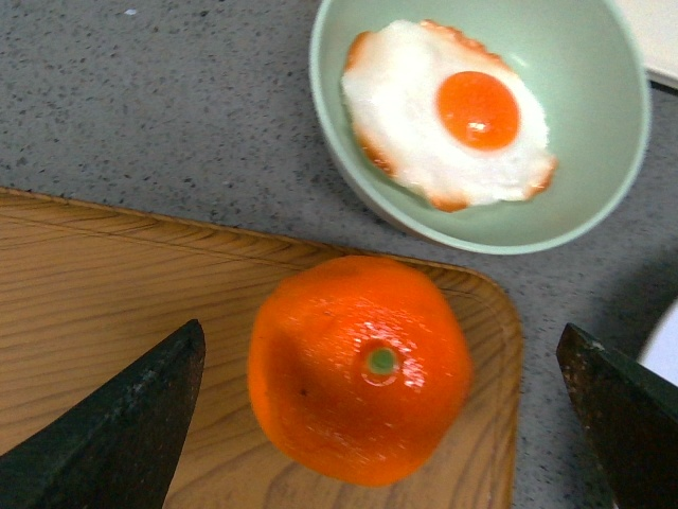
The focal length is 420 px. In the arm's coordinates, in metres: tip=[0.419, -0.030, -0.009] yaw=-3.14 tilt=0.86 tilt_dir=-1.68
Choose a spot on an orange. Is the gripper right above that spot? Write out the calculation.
Orange: pixel (359, 366)
Where the gripper would land: (369, 344)
Offset right in the image ≈ -0.003 m
Offset up in the image ≈ -0.006 m
Image right, in the arm's axes = (cos(yaw), sin(yaw)) = (cos(-3.14), sin(-3.14)) = (-1.000, -0.002)
Image up, in the arm's axes = (-sin(yaw), cos(yaw)) = (0.002, -1.000)
Move = offset right × image right + offset up × image up = -0.003 × (-1.000, -0.002) + (-0.006) × (0.002, -1.000) = (0.003, 0.006) m
Target = tip + move = (0.419, -0.030) + (0.003, 0.006) = (0.422, -0.024) m
Length of the move = √(0.003² + 0.006²) = 0.007 m
Lined up (within 0.02 m)? 0.007 < 0.02, so yes
